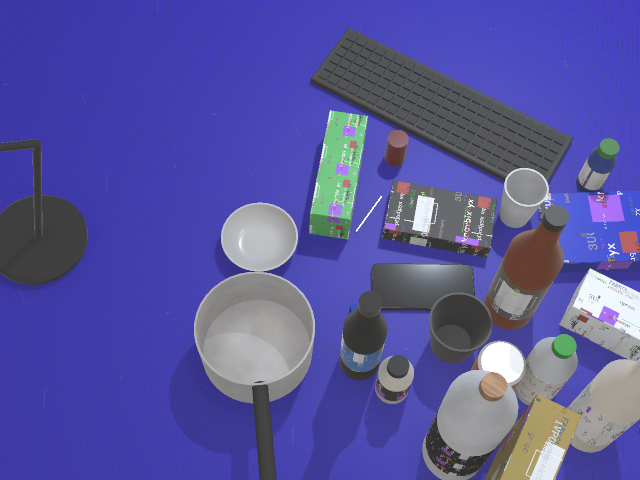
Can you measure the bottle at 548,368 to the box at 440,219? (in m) 0.32
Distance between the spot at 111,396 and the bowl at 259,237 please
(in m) 0.33
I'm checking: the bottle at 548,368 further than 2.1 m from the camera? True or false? false
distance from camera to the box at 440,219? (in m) 1.48
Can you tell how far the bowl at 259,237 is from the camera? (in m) 1.49
